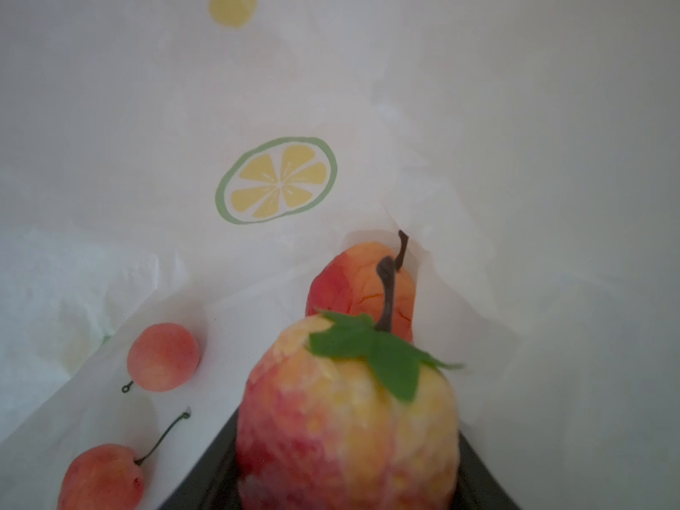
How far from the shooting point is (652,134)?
0.14 meters

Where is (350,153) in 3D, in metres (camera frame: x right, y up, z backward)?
(0.008, 0.069, -0.207)

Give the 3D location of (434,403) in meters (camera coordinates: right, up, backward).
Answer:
(0.021, -0.031, -0.065)

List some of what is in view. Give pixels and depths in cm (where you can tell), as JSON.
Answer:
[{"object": "red-orange fruit", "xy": [358, 287]}, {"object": "large fruit", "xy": [341, 398], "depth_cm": 6.2}]

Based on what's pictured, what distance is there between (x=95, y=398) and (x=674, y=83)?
41.8 cm

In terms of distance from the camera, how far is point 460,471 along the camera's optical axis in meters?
0.07

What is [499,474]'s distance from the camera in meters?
0.13

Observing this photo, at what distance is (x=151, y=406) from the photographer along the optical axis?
0.662 feet

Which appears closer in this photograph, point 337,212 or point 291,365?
point 291,365

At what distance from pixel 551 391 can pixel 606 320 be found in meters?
0.04

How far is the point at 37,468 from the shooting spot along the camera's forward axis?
0.736ft

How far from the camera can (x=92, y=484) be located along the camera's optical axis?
0.17 metres

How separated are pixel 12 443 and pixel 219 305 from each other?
0.22 meters

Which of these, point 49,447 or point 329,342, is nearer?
point 329,342

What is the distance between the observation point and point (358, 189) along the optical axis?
197 millimetres

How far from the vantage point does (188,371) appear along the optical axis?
19.5cm

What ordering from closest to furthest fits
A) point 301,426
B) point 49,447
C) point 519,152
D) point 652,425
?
point 301,426
point 652,425
point 519,152
point 49,447

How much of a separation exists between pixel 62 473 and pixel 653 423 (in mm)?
354
